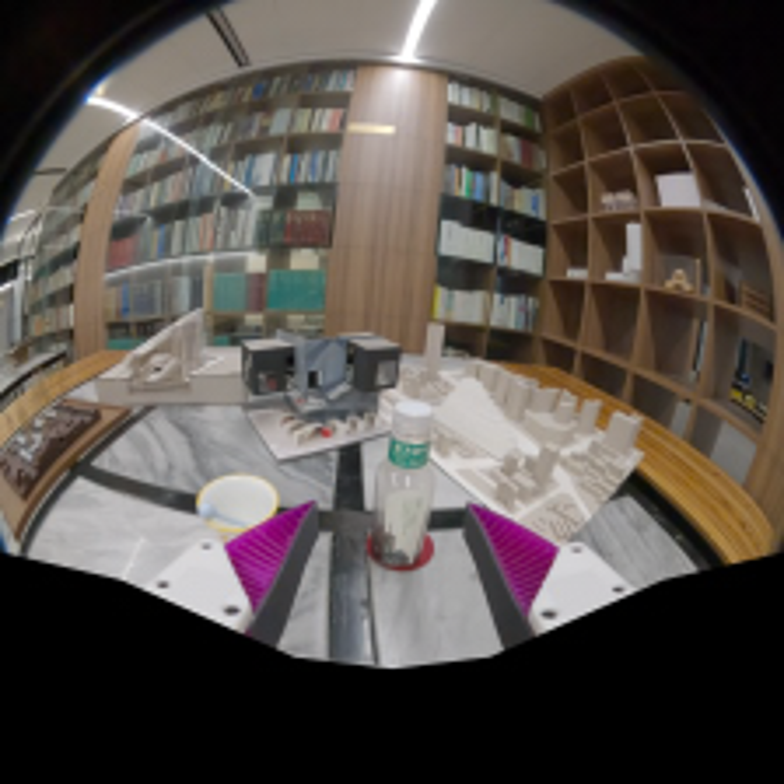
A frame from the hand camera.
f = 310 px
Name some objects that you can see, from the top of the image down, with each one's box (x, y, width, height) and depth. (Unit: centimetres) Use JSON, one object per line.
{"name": "book", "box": [245, 273, 21, 39], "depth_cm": 196.6}
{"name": "white architectural model", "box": [94, 308, 154, 98], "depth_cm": 68.9}
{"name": "white architectural city model", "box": [385, 332, 259, 210], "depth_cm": 64.0}
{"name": "clear plastic bottle", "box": [371, 402, 63, 165], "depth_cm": 28.9}
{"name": "white bowl", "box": [196, 476, 84, 63], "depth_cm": 31.1}

